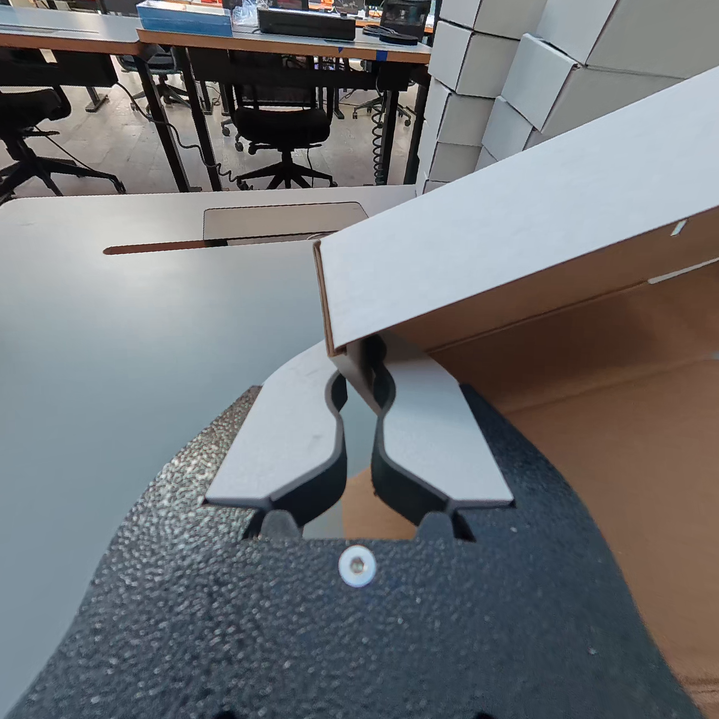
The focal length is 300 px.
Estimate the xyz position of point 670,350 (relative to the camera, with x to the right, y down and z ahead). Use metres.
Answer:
(0.172, -0.005, 0.166)

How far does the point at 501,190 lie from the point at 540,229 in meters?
0.02

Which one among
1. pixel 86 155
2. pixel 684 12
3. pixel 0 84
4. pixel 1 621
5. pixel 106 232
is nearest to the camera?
pixel 1 621

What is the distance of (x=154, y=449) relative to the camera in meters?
0.23

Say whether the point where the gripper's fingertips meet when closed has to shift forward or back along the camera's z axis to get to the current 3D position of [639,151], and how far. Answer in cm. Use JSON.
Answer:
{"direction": "back", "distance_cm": 6.3}

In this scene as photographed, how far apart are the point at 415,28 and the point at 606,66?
3872mm

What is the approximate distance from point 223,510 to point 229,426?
2.3 cm

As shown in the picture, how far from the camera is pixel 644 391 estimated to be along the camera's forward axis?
165mm

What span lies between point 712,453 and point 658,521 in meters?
0.04

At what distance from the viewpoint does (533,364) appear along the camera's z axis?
0.18 m

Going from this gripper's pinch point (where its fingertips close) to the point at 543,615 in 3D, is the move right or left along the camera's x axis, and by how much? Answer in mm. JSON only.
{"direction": "right", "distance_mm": 27}

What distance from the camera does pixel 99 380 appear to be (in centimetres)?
26.8

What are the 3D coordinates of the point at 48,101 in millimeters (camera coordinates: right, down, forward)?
(-1580, -1310, 1531)

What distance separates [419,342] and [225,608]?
5.95 inches

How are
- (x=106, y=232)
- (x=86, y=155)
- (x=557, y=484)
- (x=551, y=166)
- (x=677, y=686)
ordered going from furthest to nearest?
(x=86, y=155) → (x=106, y=232) → (x=551, y=166) → (x=557, y=484) → (x=677, y=686)

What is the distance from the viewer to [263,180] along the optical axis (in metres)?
2.25

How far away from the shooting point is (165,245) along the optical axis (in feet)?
1.34

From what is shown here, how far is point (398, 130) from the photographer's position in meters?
3.28

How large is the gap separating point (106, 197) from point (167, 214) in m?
0.12

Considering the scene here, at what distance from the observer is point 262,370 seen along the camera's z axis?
0.950 ft

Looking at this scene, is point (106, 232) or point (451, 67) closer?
point (451, 67)

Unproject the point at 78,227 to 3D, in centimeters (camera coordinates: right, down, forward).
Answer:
(-38.8, -18.3, 41.7)

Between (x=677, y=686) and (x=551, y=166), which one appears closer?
(x=677, y=686)

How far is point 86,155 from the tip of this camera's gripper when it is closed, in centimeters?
330.4

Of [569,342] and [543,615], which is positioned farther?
[569,342]

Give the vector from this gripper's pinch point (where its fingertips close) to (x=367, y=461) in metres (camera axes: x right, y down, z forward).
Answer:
(0.006, 0.093, 0.098)

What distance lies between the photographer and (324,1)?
390.4cm
